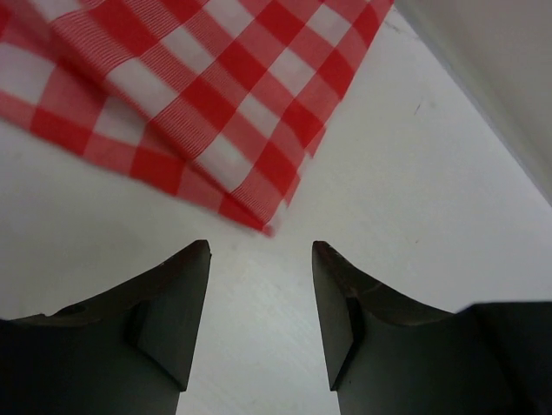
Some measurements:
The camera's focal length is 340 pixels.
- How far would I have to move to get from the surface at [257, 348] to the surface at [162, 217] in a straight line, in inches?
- 4.7 in
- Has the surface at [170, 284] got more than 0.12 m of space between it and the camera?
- No
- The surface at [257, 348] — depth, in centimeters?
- 25.1 cm
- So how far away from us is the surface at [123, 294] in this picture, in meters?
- 0.088 m
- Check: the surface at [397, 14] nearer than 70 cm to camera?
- Yes
